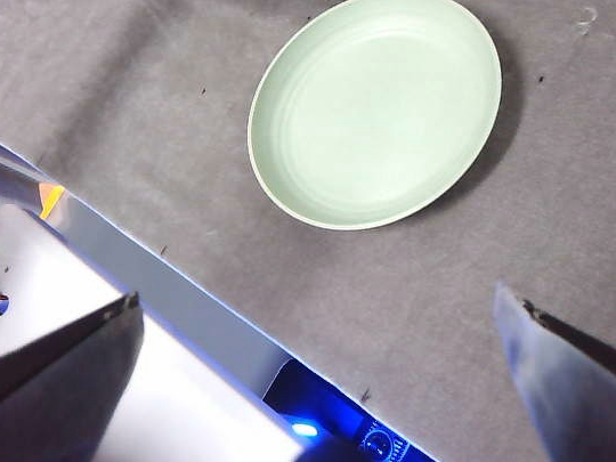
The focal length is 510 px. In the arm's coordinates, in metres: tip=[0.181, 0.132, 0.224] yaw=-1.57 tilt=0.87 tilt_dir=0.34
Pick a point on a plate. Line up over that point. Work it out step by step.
Plate: at (375, 106)
Spot straight below the gripper: (452, 388)
Gap right in the picture ~ -0.036 m
Gap up in the picture ~ 0.207 m
Picture right, in the arm's axes = (cos(yaw), sin(yaw)) = (cos(-1.57), sin(-1.57)) = (0.001, -1.000)
Picture up, in the arm's axes = (-sin(yaw), cos(yaw)) = (1.000, 0.001)
Move = gap right * picture right + gap up * picture up = -0.036 * (0.001, -1.000) + 0.207 * (1.000, 0.001) = (0.207, 0.036) m
New position = tip + move = (0.181, 0.132) + (0.207, 0.036) = (0.388, 0.168) m
Distance to move = sqrt(0.207**2 + 0.036**2) = 0.210 m
Lined up to begin with (within 0.02 m)? 0.210 >= 0.02, so no
